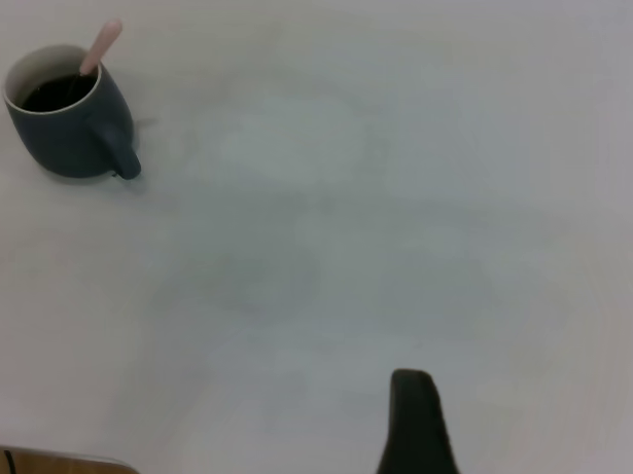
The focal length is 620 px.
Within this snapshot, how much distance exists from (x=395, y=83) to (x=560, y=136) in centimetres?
17.2

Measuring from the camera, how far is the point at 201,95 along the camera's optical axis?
25.14 inches

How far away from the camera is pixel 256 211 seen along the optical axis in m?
0.571

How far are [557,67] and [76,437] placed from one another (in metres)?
0.584

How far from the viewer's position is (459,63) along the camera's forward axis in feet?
2.211

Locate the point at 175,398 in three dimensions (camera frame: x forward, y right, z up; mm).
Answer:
(483, -109, -125)

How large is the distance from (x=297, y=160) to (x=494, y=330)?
23.7cm

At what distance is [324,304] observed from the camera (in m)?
0.527

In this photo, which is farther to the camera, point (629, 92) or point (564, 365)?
point (629, 92)

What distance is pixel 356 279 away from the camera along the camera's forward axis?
54.1cm

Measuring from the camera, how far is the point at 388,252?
55.5 cm

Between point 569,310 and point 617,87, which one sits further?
point 617,87

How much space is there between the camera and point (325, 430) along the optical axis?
0.475 metres

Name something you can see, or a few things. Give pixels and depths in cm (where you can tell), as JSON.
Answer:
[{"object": "cup", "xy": [70, 134], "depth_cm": 52.9}, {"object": "spoon", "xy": [101, 46]}]

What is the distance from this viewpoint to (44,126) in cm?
51.7

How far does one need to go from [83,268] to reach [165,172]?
118mm

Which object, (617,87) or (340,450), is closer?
(340,450)

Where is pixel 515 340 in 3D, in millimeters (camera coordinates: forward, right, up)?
(518, 162, -85)
